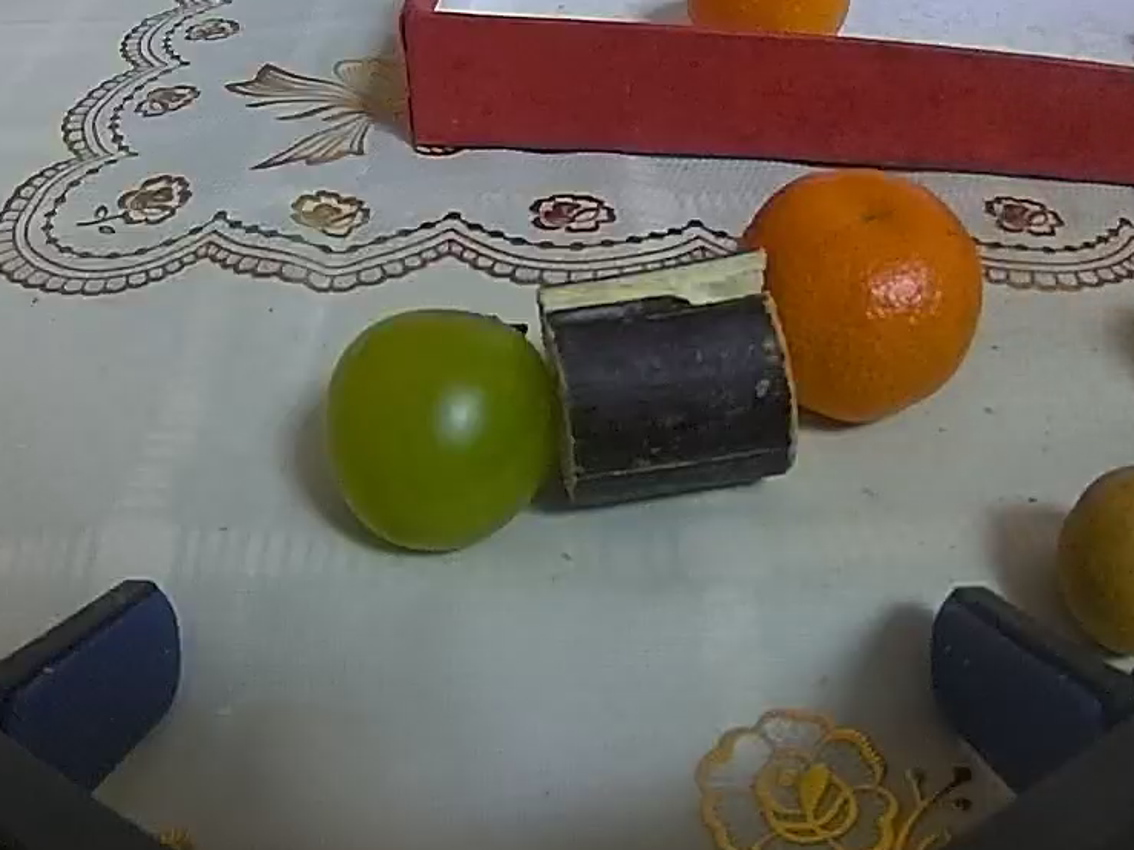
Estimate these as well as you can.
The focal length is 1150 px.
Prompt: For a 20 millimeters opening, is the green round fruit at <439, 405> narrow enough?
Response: no

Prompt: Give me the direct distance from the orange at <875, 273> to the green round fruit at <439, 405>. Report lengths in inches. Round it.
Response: 3 inches

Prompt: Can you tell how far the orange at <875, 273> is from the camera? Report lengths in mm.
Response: 172 millimeters

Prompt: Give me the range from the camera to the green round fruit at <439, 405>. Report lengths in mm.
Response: 150 millimeters

